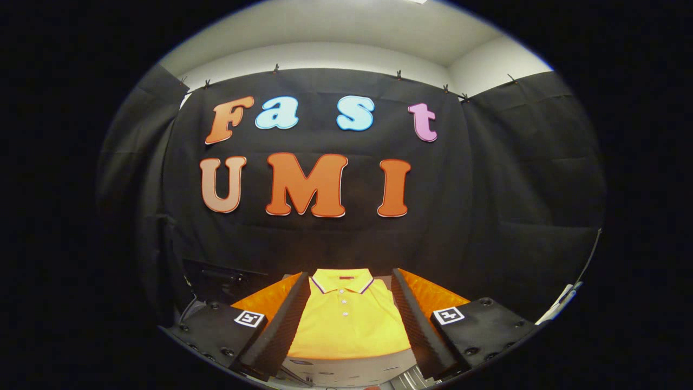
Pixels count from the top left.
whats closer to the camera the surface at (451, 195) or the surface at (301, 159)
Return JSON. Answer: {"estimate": "surface at (301, 159)"}
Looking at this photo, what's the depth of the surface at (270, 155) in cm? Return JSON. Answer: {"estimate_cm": 79}
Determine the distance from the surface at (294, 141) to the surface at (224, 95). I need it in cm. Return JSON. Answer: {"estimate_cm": 75}
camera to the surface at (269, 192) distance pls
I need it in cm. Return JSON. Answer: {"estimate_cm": 79}
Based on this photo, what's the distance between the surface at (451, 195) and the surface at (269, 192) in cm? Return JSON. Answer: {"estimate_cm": 102}
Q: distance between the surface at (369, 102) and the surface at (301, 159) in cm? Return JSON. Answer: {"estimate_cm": 56}
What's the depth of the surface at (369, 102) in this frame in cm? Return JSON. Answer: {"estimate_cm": 88}
